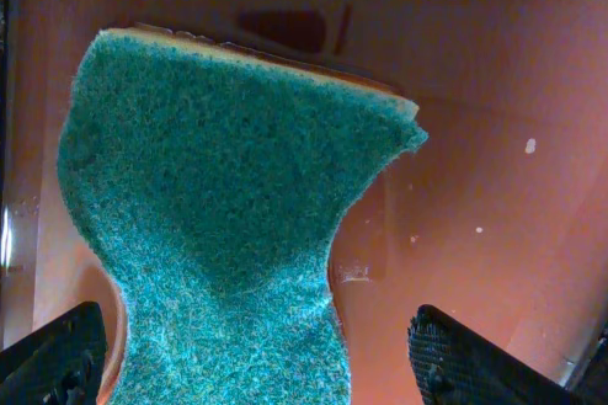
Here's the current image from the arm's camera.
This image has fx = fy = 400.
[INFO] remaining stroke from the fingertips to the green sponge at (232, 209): 0.01 m
